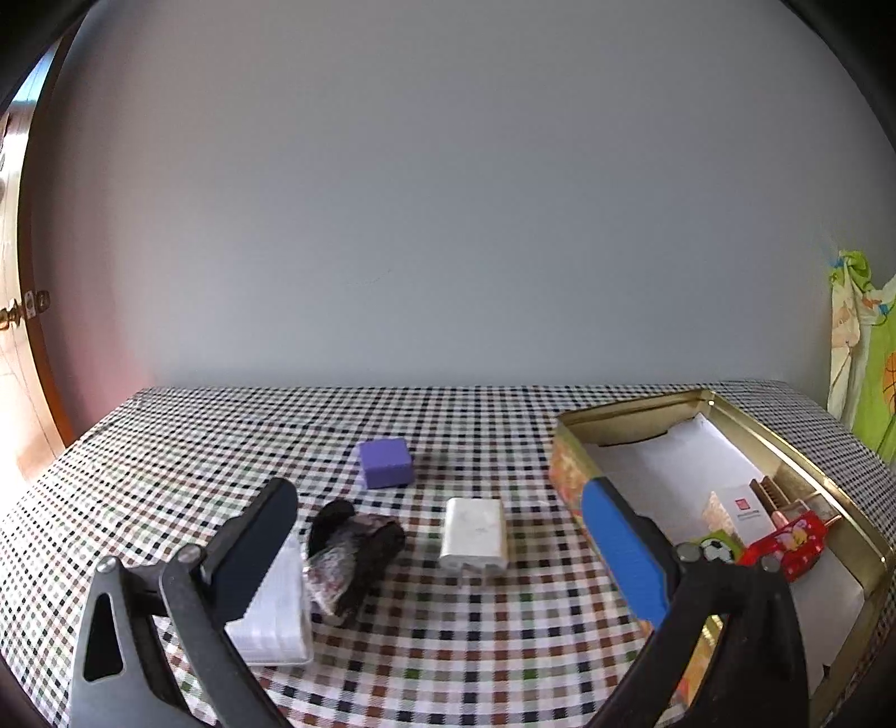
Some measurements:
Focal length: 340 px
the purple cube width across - 3.8 cm.
